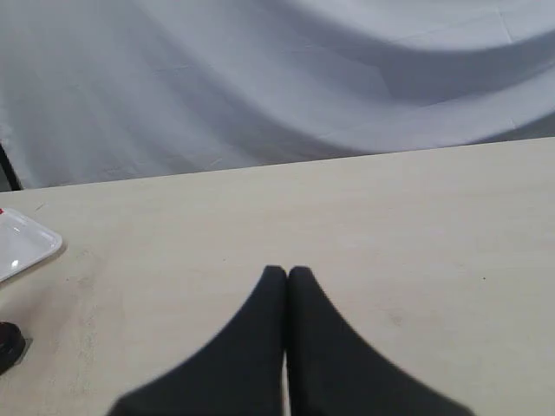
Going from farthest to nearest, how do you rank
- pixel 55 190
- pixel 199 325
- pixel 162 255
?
pixel 55 190 > pixel 162 255 > pixel 199 325

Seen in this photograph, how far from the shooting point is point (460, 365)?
0.342 meters

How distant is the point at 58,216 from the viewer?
0.640 m

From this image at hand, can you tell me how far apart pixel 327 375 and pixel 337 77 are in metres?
1.169

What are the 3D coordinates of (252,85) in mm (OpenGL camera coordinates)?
(-65, 291, -1185)

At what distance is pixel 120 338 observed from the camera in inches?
15.99

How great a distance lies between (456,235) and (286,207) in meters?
0.219

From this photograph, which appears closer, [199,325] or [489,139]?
[199,325]

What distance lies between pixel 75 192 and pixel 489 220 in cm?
61.7

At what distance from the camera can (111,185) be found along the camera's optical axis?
0.722 metres

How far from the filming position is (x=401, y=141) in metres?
1.252

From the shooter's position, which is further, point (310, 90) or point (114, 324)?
point (310, 90)

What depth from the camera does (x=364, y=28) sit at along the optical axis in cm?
110.6

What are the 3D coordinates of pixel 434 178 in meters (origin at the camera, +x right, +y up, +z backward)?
(0.230, 0.016, -0.623)

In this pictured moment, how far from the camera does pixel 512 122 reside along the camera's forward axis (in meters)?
1.229

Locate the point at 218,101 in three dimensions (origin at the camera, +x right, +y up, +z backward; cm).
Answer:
(-16.5, 25.1, -121.2)

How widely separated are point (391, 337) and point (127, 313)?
0.847 ft

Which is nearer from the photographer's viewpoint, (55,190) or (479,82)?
(55,190)

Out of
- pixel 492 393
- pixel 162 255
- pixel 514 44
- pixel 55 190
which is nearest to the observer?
pixel 492 393

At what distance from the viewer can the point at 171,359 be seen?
0.378 metres

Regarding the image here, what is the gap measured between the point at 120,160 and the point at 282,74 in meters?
0.567

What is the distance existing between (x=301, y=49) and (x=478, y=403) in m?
0.987

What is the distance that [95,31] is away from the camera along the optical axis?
1.150m
